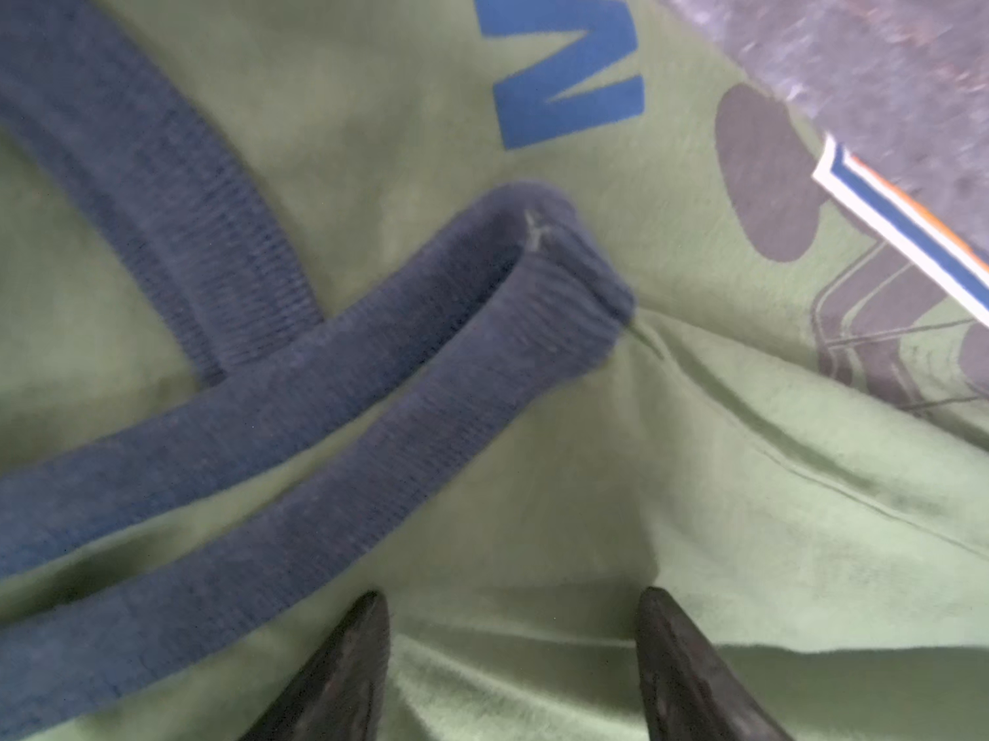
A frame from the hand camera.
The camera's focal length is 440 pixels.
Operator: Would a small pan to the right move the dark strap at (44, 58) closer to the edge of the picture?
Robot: yes
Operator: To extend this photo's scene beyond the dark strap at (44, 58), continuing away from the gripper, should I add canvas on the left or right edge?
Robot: left
